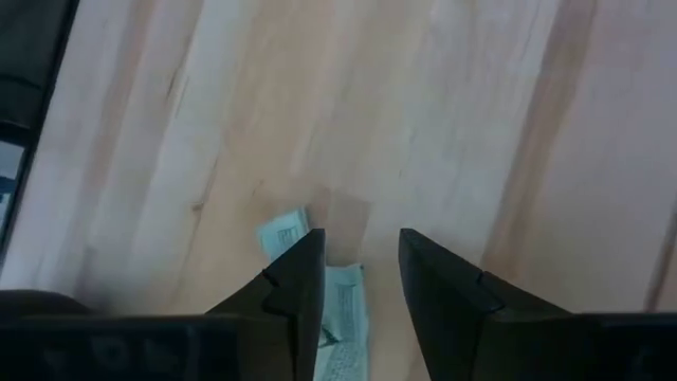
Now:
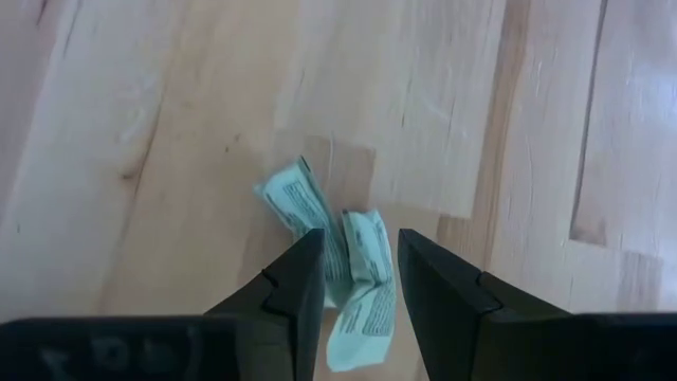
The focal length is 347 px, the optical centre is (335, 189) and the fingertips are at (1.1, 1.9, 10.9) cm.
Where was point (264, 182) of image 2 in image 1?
[266, 223]
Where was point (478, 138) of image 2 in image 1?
[492, 195]
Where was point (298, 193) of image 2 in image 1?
[293, 237]
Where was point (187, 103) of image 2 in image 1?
[234, 153]
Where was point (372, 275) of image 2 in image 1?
[328, 334]
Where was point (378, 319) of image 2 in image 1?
[336, 376]
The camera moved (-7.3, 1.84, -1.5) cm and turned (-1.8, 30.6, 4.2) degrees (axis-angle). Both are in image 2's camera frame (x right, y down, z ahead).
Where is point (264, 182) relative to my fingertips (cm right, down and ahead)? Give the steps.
In image 1: (266, 223)
Lens distortion: small
Corrected for the turn = (266, 223) rotated by (1.8, -30.6, -4.2) degrees = (29, 235)
Parallax in x = 29 - 264 = -235 px
Pixels from centre = 29 - 335 = -306 px
Depth = (focal length * move right - pixels from centre * move ahead) / parallax = (347 * (-7.3) - (-306) * (-1.5)) / (-235) = (-2533.1 - 459) / (-235) = -2992.1 / (-235) = 12.7 cm
Right of the camera = (x - centre x) * depth / focal length = (264 - 335) * 12.7 / 347 = -2.6 cm
Down from the camera = (y - centre y) * depth / focal length = (182 - 189) * 12.7 / 347 = -0.3 cm
Offset = (right, down, depth) - fingertips = (-2.6, -0.3, 12.7) - (1.1, 1.9, 10.9) = (-3.7, -2.2, 1.8) cm
Would closing now pinch that exact spot? no
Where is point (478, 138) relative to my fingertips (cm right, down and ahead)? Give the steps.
In image 1: (492, 195)
Lens distortion: small
Corrected for the turn = (492, 195) rotated by (1.8, -30.6, -4.2) degrees = (297, 180)
Parallax in x = 297 - 478 = -181 px
Pixels from centre = 297 - 335 = -38 px
Depth = (focal length * move right - pixels from centre * move ahead) / parallax = (347 * (-7.3) - (-38) * (-1.5)) / (-181) = (-2533.1 - 57) / (-181) = -2590.1 / (-181) = 14.3 cm
Right of the camera = (x - centre x) * depth / focal length = (478 - 335) * 14.3 / 347 = 5.9 cm
Down from the camera = (y - centre y) * depth / focal length = (138 - 189) * 14.3 / 347 = -2.1 cm
Offset = (right, down, depth) - fingertips = (5.9, -2.1, 14.3) - (1.1, 1.9, 10.9) = (4.8, -4.0, 3.4) cm
Would closing now pinch that exact spot? no
